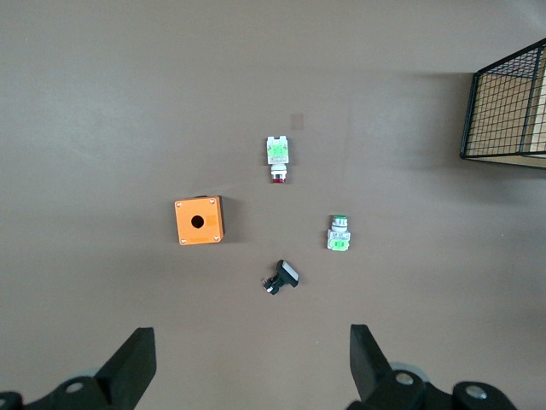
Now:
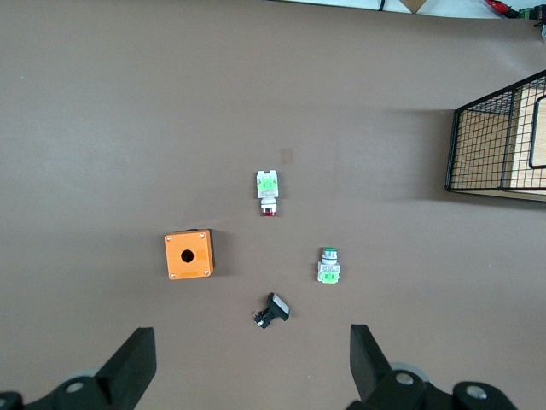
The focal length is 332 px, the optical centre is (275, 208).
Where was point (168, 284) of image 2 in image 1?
[179, 249]
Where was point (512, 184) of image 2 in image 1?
[532, 149]
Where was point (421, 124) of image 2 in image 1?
[438, 88]
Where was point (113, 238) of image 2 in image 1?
[124, 204]
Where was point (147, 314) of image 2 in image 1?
[158, 279]
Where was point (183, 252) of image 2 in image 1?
[193, 218]
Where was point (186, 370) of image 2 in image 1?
[197, 333]
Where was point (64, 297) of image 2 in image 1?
[77, 262]
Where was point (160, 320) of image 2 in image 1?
[172, 285]
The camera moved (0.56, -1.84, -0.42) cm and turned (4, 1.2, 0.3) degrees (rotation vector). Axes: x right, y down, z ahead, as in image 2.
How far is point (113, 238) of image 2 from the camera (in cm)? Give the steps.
Same point in image 1: (124, 204)
Lens distortion: small
With the camera's turn undone = (124, 204) rotated by (-4, -1.2, -0.3) degrees = (115, 228)
Disparity in y = 228 - 238 = -10 px
Pixels from centre = 228 - 208 = 20 px
Depth = (focal length * move down - pixels from centre * move ahead) / disparity = (332 * (-1.84) - 20 * (-0.42)) / (-10) = (-610.88 - (-8.4)) / (-10) = -602.48 / (-10) = 60.2 cm
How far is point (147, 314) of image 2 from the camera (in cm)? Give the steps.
Same point in image 1: (158, 279)
Lens distortion: small
With the camera's turn undone = (158, 279) rotated by (-4, -1.2, -0.3) degrees = (148, 305)
Disparity in y = 305 - 314 = -9 px, too small to triangulate
Depth: about 62.4 cm
